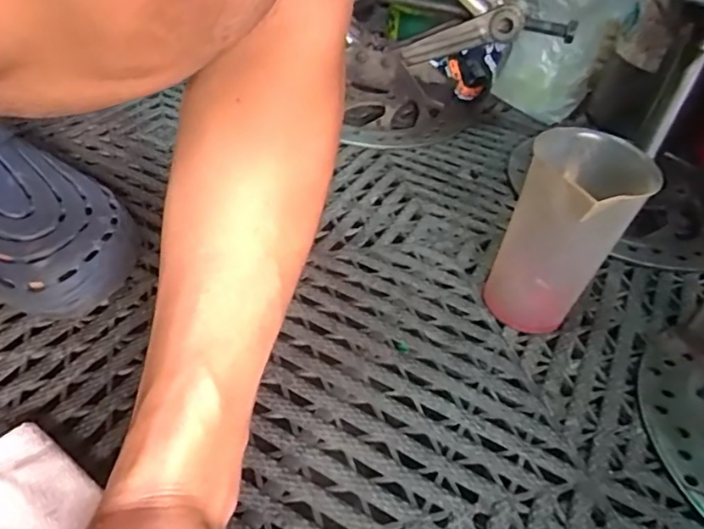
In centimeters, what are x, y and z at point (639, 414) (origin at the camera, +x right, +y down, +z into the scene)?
(17.6, 9.2, 35.6)

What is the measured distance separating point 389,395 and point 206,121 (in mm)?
193

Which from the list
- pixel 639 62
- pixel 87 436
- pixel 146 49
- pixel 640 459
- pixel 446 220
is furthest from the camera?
pixel 639 62

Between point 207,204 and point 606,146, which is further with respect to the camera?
point 606,146

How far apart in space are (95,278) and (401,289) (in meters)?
0.210

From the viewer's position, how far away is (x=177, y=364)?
0.745ft

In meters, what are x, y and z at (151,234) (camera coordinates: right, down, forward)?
(-0.158, -0.023, 0.430)

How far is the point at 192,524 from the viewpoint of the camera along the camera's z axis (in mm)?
216

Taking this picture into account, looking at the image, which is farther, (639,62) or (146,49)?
(639,62)

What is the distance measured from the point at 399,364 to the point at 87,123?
1.295ft

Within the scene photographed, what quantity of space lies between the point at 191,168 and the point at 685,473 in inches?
12.47

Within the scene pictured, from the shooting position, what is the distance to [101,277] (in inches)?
13.90

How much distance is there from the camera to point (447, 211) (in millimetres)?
497

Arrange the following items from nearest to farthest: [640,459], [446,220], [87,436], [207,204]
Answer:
[207,204] → [87,436] → [640,459] → [446,220]

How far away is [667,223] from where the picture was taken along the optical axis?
50.5 cm

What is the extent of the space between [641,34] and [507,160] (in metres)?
0.182

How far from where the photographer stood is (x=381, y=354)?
0.365 metres

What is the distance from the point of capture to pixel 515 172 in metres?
0.549

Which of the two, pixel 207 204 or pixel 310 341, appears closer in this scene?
pixel 207 204

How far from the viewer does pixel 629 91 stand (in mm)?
630

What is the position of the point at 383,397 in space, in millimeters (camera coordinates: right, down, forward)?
(18, 81, 343)

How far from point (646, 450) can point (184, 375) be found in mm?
274

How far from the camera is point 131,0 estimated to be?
0.445 ft
